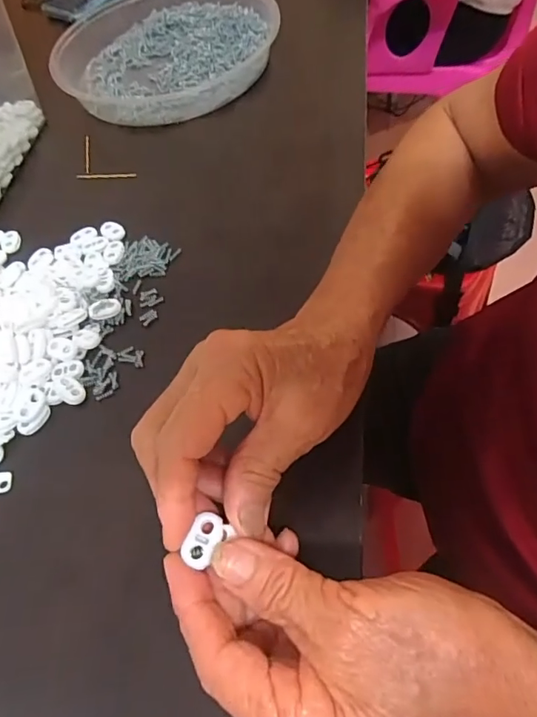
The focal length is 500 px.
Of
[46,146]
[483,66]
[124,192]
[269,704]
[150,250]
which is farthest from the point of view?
[483,66]

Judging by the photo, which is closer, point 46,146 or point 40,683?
point 40,683

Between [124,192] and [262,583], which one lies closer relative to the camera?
[262,583]

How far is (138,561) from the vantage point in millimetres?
269

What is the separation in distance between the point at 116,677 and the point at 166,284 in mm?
239

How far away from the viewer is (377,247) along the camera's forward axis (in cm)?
26.6

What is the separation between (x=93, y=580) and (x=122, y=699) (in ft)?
0.185

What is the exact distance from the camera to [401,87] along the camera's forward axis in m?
1.010

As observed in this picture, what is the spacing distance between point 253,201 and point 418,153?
0.150 m

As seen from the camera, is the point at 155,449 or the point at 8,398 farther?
the point at 8,398

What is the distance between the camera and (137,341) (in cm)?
33.8

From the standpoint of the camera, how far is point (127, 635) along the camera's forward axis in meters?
0.252

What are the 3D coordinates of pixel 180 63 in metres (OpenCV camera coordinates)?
(-0.095, -0.311, 0.500)

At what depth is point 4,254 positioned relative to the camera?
398mm

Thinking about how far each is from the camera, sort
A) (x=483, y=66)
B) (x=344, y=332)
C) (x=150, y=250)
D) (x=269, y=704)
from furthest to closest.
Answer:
(x=483, y=66) → (x=150, y=250) → (x=344, y=332) → (x=269, y=704)

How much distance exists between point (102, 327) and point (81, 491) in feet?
0.372

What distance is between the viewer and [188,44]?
0.512m

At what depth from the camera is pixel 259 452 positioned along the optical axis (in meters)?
0.211

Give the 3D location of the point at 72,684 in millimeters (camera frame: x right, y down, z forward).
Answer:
(-95, 154, 243)

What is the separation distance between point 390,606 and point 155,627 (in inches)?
5.30

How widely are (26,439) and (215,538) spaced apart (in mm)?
167

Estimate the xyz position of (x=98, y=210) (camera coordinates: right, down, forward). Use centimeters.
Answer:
(-14.3, -12.5, 40.3)

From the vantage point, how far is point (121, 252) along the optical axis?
1.243 feet
